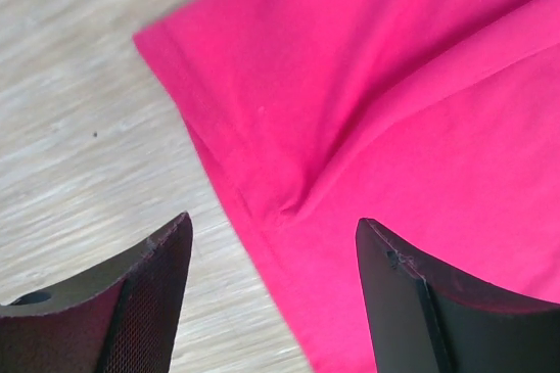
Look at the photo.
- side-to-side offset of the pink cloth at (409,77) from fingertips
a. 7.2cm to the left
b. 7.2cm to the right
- b. 7.2cm to the right
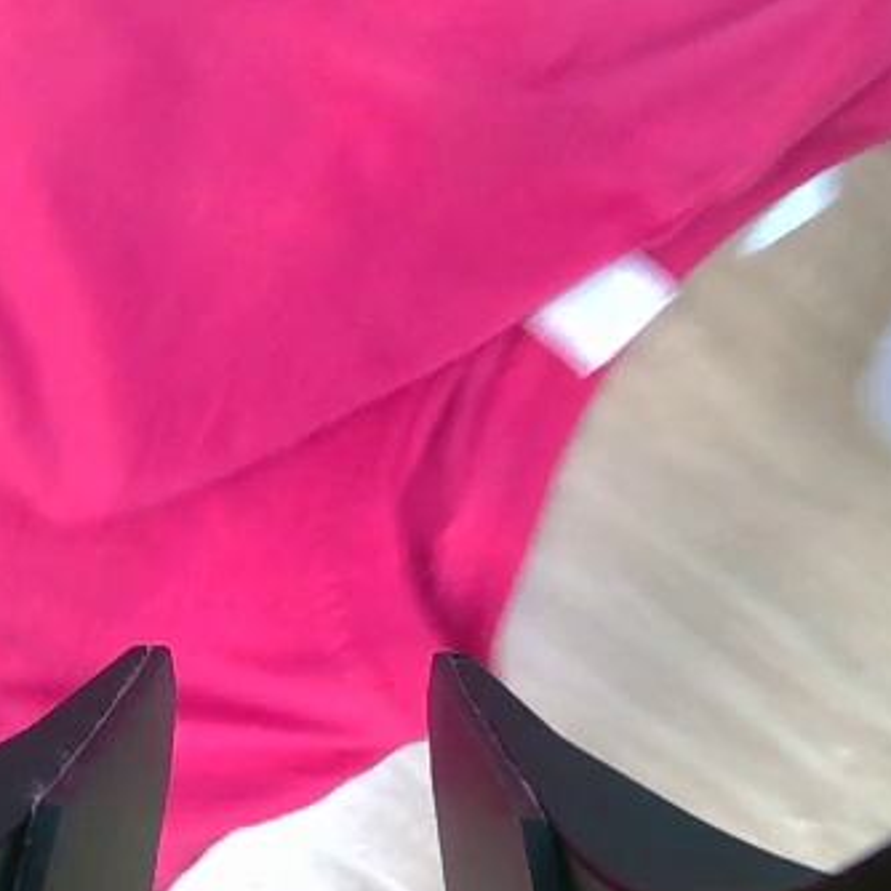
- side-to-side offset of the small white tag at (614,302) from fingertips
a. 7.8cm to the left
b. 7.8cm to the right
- b. 7.8cm to the right
